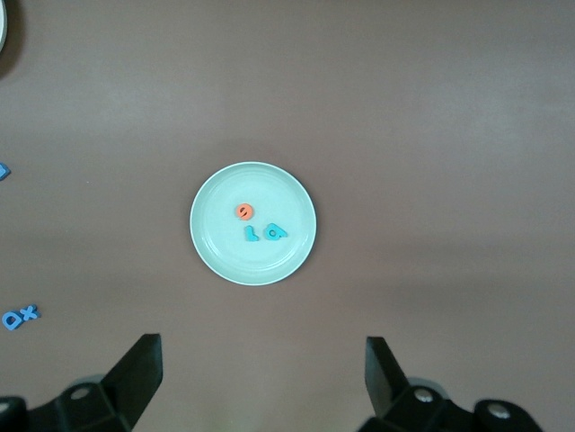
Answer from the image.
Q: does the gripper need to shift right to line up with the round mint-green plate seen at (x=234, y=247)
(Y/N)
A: N
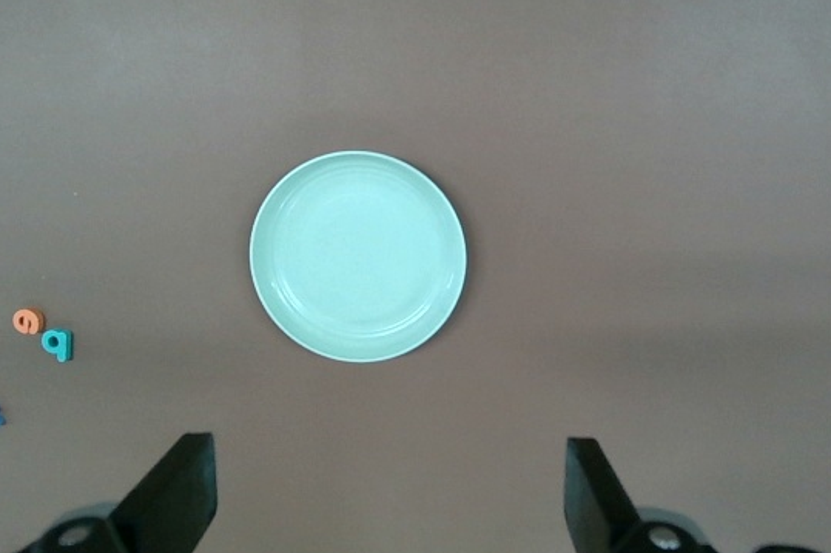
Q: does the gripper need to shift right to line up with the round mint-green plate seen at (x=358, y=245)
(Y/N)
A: N
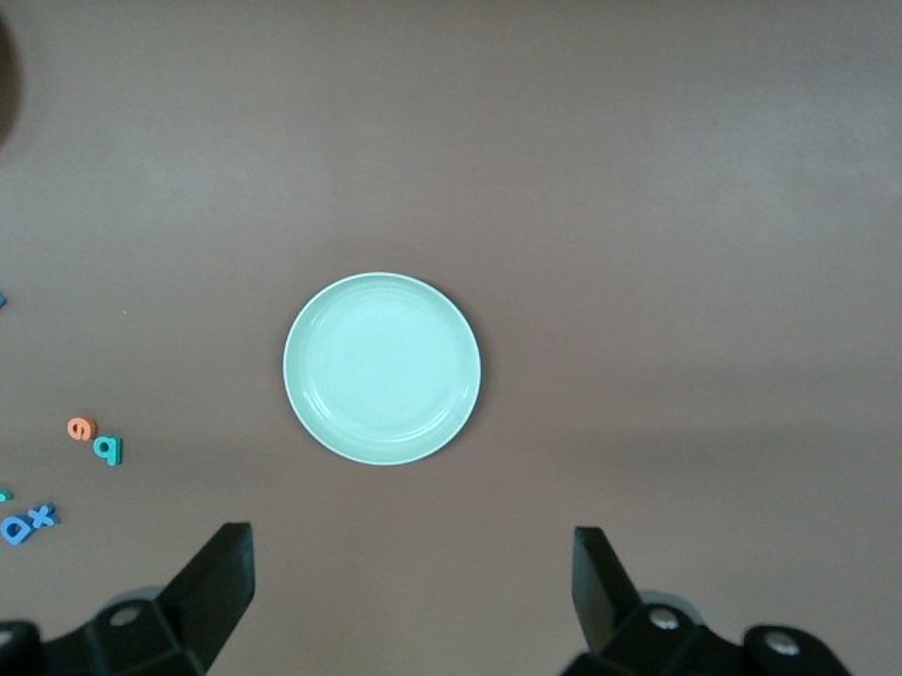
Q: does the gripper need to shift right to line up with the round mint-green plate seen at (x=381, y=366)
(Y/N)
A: N
